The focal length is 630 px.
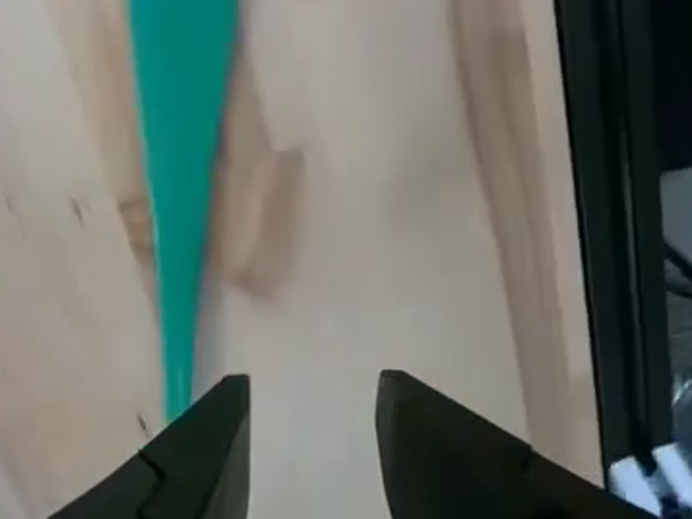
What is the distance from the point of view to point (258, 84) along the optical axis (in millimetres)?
123

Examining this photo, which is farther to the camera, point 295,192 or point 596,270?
point 596,270

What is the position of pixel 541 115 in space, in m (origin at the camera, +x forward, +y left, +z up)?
(0.142, -0.041, 0.031)

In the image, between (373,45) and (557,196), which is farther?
(557,196)

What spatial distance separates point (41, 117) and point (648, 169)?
131 mm

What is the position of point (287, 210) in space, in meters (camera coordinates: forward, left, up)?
(0.131, 0.013, 0.010)

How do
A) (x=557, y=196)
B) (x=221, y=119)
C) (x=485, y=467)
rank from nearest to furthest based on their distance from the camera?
1. (x=485, y=467)
2. (x=221, y=119)
3. (x=557, y=196)

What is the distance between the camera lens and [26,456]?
5.05 inches

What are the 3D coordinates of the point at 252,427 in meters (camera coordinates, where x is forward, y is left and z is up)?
(0.142, 0.022, -0.039)

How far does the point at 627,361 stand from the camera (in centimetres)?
16.8

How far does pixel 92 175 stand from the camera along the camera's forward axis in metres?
0.12

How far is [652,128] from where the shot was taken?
0.15 meters

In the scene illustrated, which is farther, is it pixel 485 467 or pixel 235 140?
pixel 235 140

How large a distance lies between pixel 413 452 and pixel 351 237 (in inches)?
2.31

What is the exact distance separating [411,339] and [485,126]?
4.9cm

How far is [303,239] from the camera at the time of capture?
0.13 m

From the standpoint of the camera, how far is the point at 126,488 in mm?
62

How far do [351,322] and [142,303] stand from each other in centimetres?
4.6

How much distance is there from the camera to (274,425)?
0.14 m

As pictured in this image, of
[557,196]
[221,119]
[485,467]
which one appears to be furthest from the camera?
[557,196]

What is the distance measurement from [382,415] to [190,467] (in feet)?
0.14

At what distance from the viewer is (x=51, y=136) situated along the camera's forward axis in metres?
0.11

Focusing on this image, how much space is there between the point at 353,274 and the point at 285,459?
4.8 centimetres
